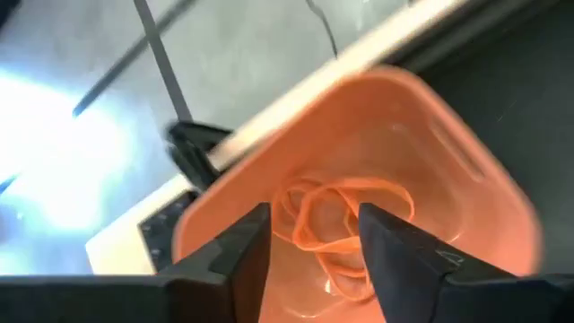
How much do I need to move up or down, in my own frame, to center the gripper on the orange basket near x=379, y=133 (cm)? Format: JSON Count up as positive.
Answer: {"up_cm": 1.4}
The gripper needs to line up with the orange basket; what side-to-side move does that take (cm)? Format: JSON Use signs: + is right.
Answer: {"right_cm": 4.3}
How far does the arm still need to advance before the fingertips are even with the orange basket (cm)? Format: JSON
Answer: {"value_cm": 7.1}
